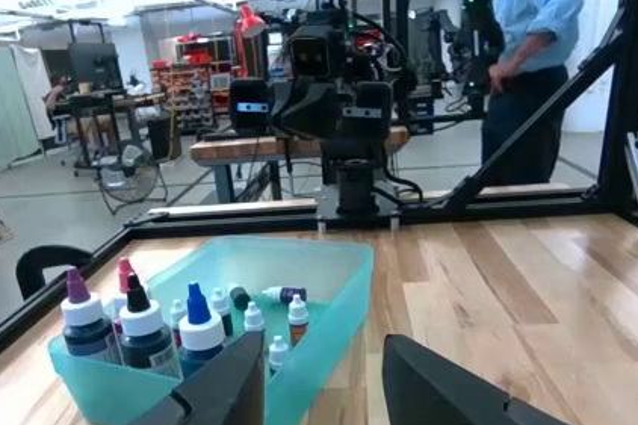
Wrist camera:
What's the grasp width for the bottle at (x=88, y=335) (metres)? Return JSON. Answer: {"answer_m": 0.027}
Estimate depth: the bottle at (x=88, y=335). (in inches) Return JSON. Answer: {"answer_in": 13.8}
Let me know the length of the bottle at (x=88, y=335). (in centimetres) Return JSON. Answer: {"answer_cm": 6.8}
